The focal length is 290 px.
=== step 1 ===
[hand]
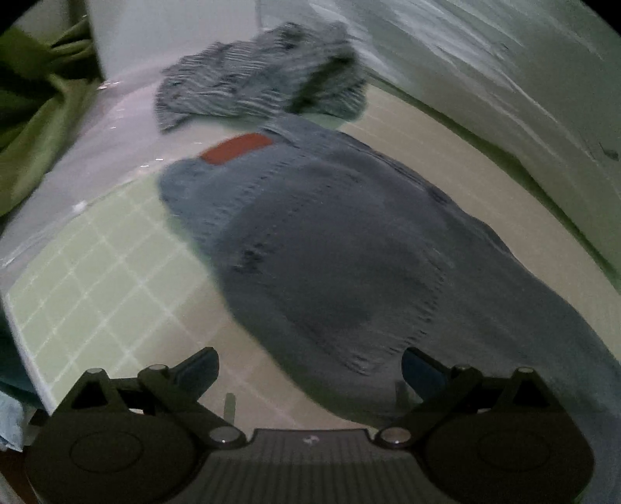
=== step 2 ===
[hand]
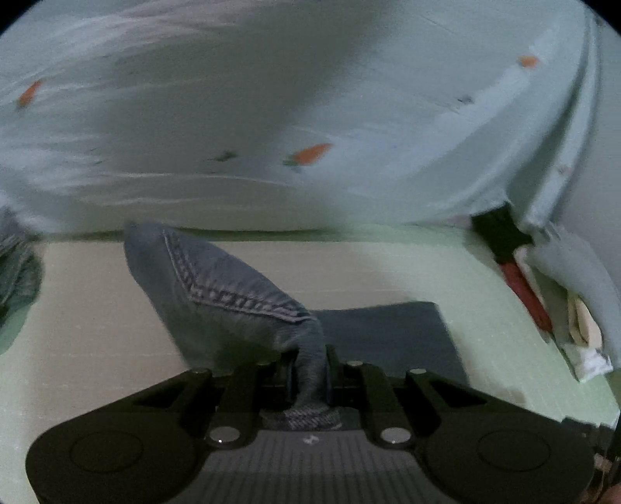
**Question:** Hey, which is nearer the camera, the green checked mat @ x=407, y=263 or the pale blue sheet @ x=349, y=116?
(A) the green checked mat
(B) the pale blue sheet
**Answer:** B

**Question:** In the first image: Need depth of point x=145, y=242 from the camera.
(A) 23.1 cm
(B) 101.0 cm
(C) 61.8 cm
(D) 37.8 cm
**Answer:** A

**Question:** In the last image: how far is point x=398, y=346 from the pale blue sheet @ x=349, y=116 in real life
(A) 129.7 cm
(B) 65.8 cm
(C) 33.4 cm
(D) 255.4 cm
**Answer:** C

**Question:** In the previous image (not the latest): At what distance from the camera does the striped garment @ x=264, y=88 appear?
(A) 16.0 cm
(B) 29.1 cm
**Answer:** B

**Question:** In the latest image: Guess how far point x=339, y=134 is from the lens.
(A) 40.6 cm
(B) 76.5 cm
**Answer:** A

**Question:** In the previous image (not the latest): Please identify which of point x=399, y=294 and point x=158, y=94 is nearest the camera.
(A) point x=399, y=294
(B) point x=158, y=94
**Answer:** A

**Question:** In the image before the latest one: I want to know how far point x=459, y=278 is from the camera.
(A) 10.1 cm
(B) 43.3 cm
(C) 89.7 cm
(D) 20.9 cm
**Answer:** D

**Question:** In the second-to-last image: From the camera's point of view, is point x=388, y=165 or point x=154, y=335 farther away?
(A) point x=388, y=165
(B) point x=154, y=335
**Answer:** A

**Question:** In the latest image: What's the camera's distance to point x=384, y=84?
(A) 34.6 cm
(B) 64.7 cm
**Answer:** A

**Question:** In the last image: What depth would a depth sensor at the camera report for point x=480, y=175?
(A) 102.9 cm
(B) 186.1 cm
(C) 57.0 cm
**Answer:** C

